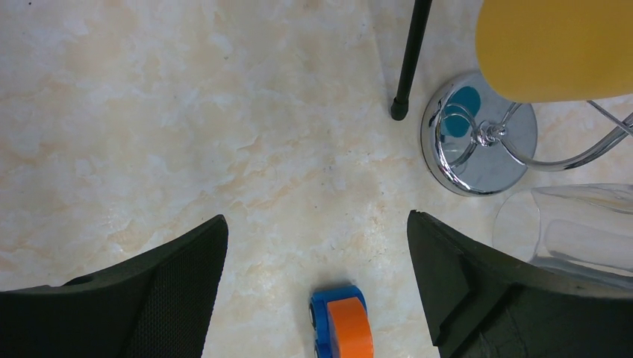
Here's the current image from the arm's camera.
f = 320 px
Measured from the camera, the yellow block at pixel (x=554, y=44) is 15cm away.
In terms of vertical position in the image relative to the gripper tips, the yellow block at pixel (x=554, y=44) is further up.
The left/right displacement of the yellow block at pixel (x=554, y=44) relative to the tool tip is 11cm right.
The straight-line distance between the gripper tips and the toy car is 19cm.
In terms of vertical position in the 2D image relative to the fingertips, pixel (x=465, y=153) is further up.
